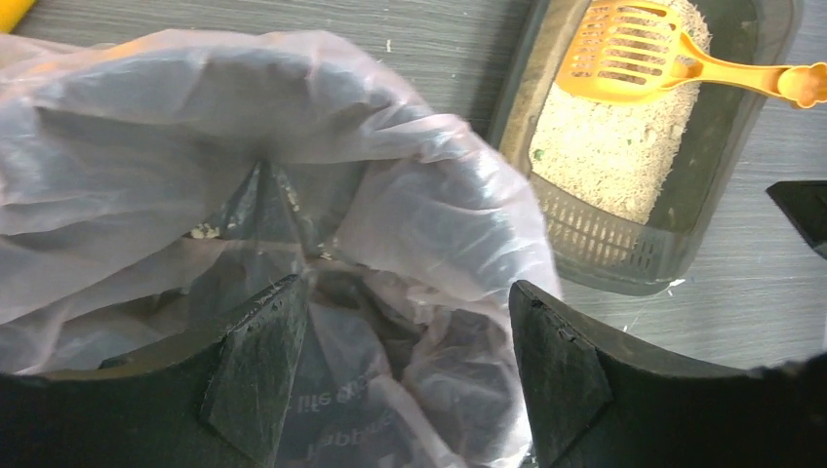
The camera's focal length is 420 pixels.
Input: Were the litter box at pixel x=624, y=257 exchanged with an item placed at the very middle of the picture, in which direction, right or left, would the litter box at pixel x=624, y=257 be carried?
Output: left
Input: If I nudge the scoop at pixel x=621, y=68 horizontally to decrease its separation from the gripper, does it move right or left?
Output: left
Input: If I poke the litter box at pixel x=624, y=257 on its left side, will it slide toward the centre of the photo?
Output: no
